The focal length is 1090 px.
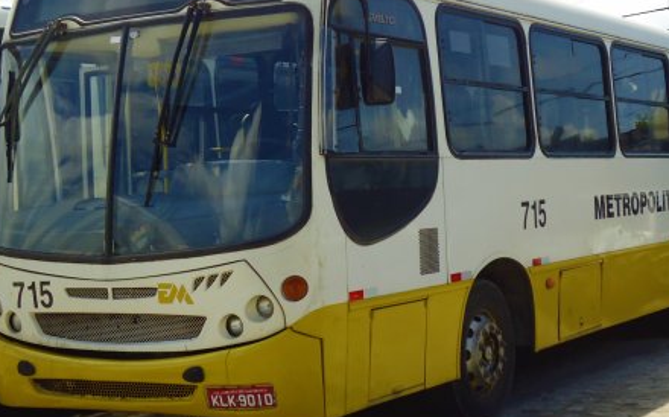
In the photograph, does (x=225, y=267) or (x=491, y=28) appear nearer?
(x=225, y=267)

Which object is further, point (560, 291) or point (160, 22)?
point (560, 291)

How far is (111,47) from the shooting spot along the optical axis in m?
6.42

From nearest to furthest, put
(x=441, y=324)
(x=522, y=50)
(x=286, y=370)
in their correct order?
1. (x=286, y=370)
2. (x=441, y=324)
3. (x=522, y=50)

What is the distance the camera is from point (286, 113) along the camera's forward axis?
19.6 feet

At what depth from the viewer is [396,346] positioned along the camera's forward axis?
6.47 metres

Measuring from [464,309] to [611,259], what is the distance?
8.92ft

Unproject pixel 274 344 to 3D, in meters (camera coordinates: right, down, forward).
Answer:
(-0.32, 0.72, 5.80)

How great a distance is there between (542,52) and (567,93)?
0.54m

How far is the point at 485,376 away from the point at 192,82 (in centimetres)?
298

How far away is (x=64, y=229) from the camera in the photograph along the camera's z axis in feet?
21.0

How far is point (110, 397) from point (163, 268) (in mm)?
820

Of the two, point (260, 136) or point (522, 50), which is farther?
point (522, 50)

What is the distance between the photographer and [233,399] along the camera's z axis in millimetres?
5866

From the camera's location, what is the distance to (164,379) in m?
5.96

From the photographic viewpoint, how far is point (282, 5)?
6.02m

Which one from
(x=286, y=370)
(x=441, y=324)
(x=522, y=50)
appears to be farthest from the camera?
(x=522, y=50)

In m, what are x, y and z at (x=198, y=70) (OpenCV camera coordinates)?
(-0.75, -0.76, 6.08)

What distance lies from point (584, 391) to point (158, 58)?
4.46 metres

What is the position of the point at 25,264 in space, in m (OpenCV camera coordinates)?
(-1.81, 0.32, 6.50)

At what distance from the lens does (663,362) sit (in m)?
9.86

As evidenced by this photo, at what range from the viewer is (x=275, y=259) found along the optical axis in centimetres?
581

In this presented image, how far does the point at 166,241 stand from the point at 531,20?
3864mm
